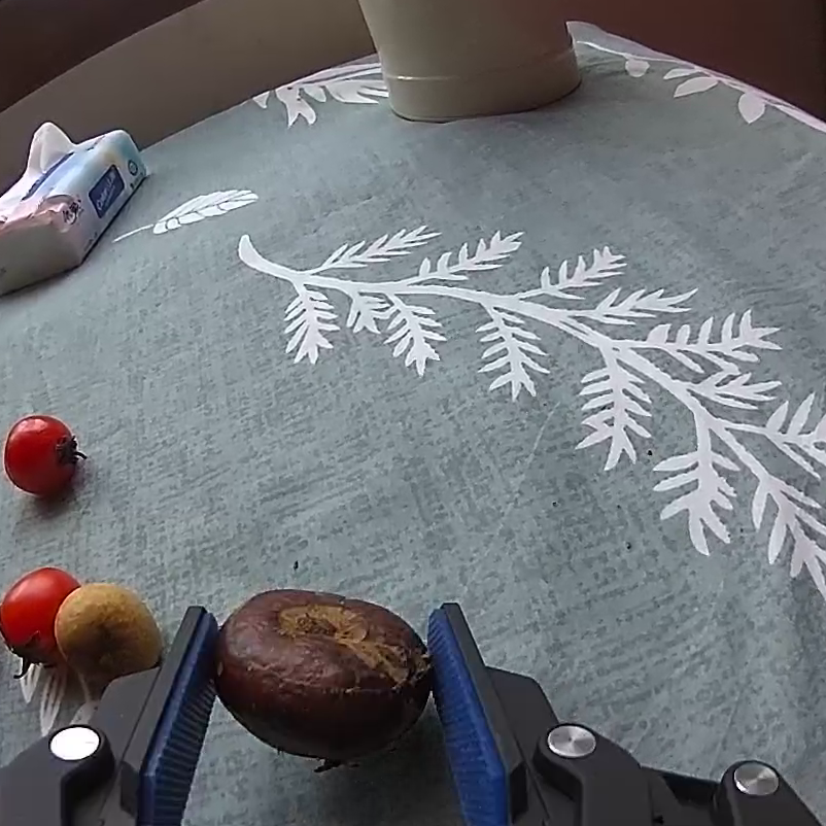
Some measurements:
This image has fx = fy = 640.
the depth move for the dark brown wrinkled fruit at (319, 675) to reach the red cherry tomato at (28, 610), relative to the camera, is farther
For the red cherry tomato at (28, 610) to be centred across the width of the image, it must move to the right.
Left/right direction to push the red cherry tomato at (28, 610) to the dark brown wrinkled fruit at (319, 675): right.
